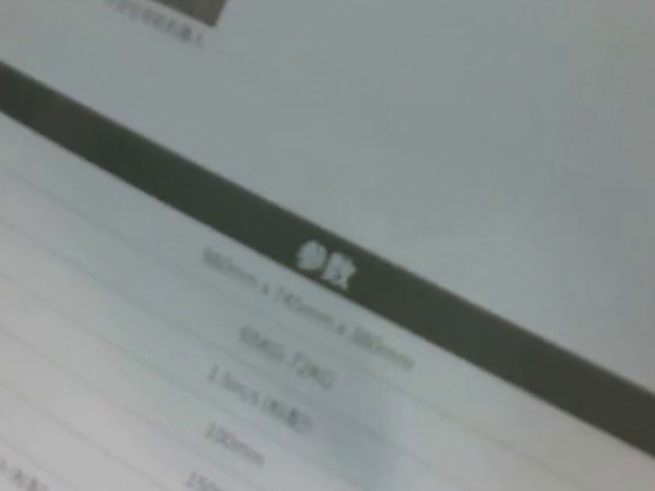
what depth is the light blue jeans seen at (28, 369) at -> The camera can't see the light blue jeans from here.
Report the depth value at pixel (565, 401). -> Roughly 0.141 m
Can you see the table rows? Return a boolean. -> True
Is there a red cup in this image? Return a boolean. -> False
